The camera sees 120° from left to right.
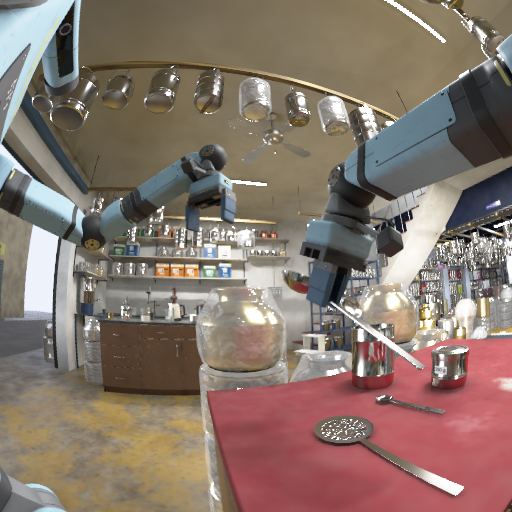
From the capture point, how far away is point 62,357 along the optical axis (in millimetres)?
2495

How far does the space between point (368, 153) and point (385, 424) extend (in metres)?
0.414

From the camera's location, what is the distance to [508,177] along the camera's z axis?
8.439ft

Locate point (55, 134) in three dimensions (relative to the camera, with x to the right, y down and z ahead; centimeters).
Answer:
(-242.4, -146.9, 198.6)

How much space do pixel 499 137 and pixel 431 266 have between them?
691.4cm

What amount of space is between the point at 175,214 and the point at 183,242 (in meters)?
1.663

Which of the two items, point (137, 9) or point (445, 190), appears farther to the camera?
point (445, 190)

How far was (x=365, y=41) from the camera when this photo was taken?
131.9cm

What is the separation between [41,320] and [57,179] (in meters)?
10.422

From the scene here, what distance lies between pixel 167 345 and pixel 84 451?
4.904 feet

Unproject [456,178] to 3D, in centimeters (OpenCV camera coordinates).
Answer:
(371.3, -143.5, 329.2)

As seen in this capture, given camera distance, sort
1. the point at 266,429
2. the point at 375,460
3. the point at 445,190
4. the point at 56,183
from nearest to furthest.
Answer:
1. the point at 375,460
2. the point at 266,429
3. the point at 56,183
4. the point at 445,190

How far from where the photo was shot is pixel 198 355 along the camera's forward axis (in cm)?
245.6

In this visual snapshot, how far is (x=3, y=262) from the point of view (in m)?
6.488

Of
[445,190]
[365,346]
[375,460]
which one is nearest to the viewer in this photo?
[375,460]

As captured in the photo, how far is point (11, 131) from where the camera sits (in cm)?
121.1

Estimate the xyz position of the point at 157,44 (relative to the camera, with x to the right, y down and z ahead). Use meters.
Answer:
(-0.801, -1.719, 1.342)

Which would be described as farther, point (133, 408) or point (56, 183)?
point (56, 183)

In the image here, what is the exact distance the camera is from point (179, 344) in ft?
7.969

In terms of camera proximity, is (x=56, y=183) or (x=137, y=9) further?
(x=56, y=183)

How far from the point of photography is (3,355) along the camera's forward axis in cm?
219.2

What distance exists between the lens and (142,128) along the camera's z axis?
237.0cm

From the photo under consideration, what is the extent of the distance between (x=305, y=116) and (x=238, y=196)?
320.2 cm
